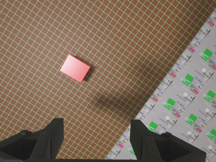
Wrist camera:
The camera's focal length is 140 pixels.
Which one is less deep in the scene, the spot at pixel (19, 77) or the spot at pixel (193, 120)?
The spot at pixel (19, 77).

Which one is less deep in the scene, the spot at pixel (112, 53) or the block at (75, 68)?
The block at (75, 68).

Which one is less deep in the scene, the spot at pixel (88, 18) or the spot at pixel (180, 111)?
The spot at pixel (88, 18).

